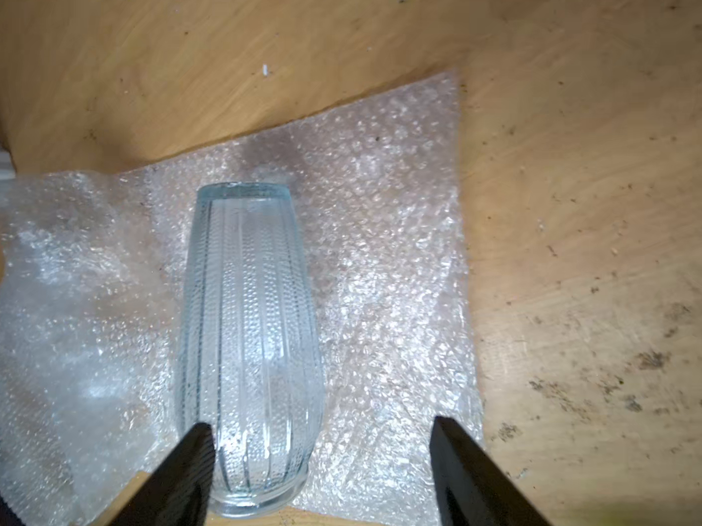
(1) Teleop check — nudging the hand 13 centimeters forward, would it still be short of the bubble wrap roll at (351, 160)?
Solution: Yes.
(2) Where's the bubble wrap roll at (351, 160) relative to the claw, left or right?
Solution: right
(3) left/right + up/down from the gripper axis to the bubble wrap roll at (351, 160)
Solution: 2.5 centimeters right, 3.5 centimeters up.
